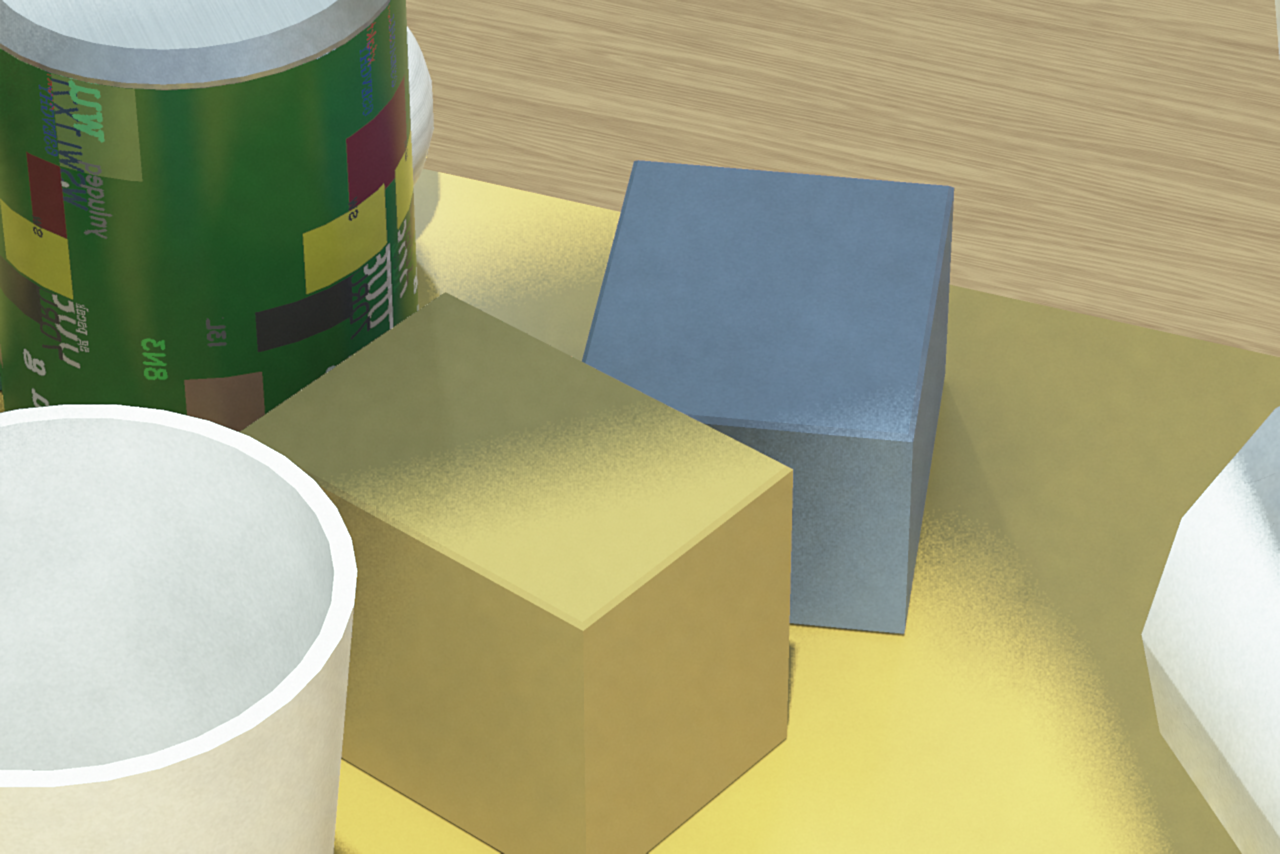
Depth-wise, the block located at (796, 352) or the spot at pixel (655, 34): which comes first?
The block located at (796, 352).
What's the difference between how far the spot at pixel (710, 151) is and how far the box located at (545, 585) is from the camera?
158.2 cm.
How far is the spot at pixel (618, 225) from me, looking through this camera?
80.3 cm.
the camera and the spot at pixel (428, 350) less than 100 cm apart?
Yes.
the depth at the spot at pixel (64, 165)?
74.1 cm.
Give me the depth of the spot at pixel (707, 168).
81.6 cm.
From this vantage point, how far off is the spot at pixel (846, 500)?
76.5 cm.
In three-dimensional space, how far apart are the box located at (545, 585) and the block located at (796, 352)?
9.1 cm.
